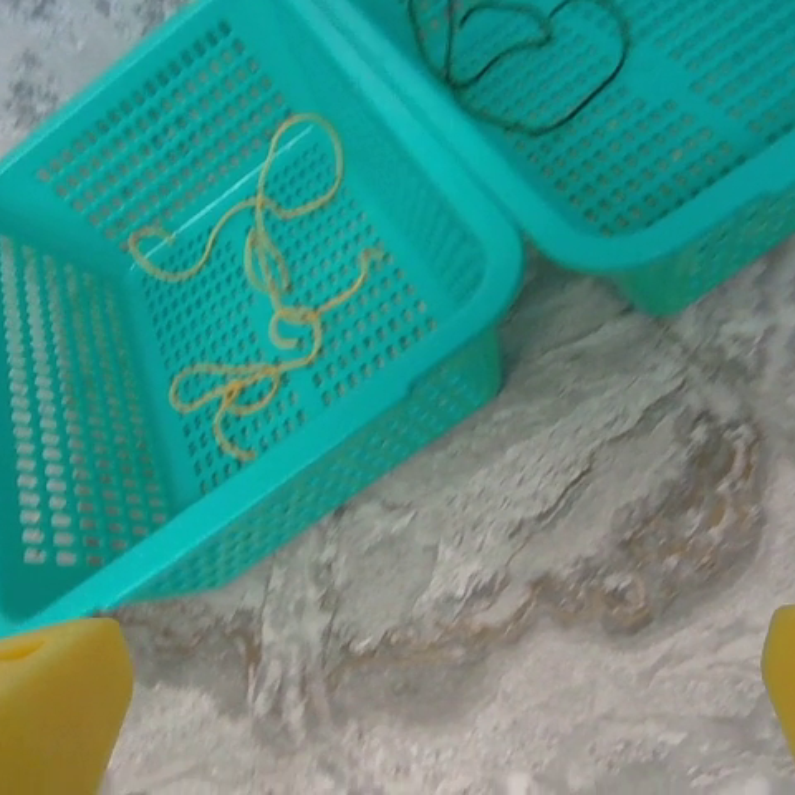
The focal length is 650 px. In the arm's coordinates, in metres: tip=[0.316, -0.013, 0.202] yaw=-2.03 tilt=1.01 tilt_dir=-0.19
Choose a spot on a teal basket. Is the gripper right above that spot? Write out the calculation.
Teal basket: at (111, 504)
Going straight down, the gripper lands at: (644, 712)
Gap right in the image: about -0.244 m
Gap up in the image: about 0.103 m
Image right, in the arm's axes = (cos(yaw), sin(yaw)) = (cos(-2.03), sin(-2.03)) = (-0.443, -0.896)
Image up, in the arm's axes = (-sin(yaw), cos(yaw)) = (0.896, -0.443)
Move = gap right * image right + gap up * image up = -0.244 * (-0.443, -0.896) + 0.103 * (0.896, -0.443) = (0.200, 0.173) m
Target = tip + move = (0.316, -0.013) + (0.200, 0.173) = (0.516, 0.160) m
Distance to move = sqrt(0.200^2 + 0.173^2) = 0.264 m
Lined up (within 0.02 m)? 0.264 >= 0.02, so no
